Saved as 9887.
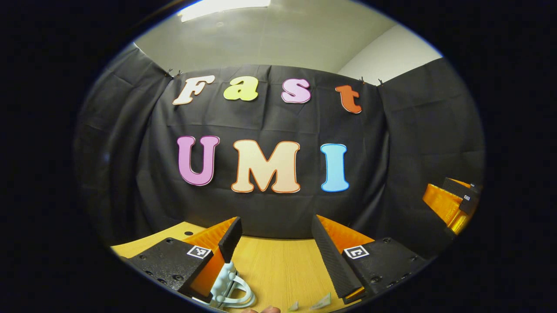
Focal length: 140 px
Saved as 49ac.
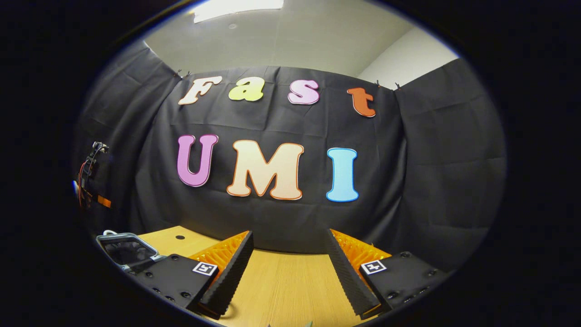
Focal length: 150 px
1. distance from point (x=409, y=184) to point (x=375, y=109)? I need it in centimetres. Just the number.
60.0
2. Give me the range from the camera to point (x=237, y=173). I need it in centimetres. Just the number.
66.0
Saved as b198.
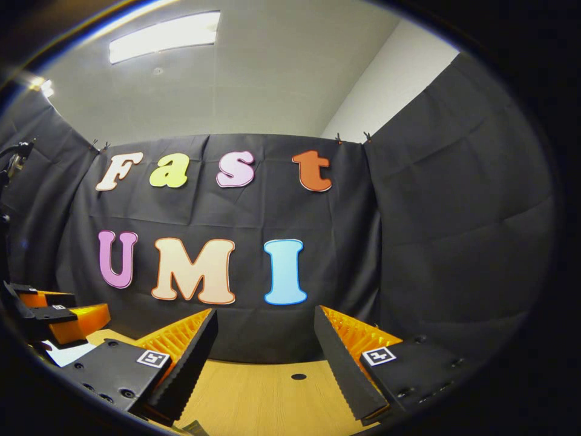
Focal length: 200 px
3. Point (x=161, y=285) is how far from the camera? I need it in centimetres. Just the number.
61.6
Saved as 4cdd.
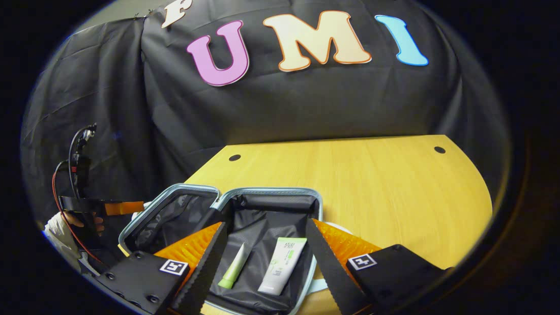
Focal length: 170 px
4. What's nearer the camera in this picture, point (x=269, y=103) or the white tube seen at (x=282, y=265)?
white tube seen at (x=282, y=265)
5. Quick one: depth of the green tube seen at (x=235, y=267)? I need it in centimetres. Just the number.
23.8
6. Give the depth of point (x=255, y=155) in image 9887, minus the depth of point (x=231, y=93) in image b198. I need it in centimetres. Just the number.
-107.3
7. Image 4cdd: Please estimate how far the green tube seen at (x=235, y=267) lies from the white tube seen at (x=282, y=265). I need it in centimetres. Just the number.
9.4
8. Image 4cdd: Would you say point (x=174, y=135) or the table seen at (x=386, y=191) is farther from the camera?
point (x=174, y=135)
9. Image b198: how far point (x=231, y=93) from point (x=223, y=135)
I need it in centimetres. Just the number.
135.2
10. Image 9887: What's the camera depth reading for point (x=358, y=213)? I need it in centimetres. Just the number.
66.0
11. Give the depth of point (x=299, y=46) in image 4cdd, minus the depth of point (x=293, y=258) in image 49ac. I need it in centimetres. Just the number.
-13.0
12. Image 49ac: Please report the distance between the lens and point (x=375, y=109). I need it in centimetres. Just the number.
78.6
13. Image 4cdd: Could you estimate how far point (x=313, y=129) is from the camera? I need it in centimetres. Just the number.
65.8
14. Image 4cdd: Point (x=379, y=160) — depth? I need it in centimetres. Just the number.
49.0
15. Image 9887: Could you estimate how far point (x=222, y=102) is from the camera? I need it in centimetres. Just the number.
69.7
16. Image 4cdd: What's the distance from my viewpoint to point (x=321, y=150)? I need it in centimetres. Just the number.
62.3
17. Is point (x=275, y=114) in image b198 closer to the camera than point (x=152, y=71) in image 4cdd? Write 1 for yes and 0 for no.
0
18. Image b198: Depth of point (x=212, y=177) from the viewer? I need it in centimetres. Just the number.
88.1
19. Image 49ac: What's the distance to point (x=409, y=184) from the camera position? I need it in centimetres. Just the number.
64.3
